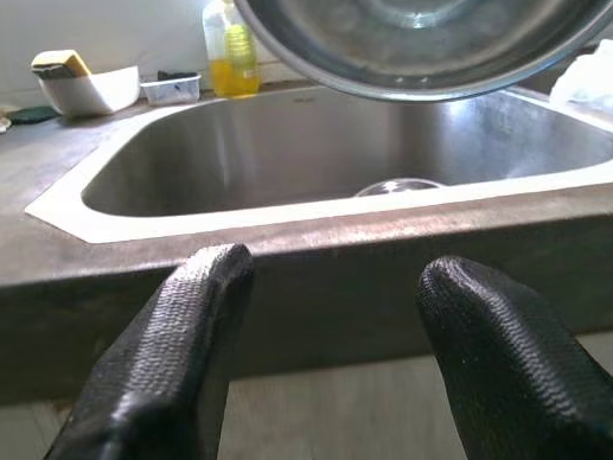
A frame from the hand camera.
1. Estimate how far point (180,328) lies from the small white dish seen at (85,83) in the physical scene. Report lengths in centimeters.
66 centimeters
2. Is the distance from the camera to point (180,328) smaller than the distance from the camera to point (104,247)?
yes
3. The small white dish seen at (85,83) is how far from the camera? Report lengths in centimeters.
63 centimeters
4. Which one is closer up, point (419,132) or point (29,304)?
point (29,304)
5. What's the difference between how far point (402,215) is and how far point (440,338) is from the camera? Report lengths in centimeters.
17 centimeters
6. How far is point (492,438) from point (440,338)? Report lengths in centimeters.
2 centimeters
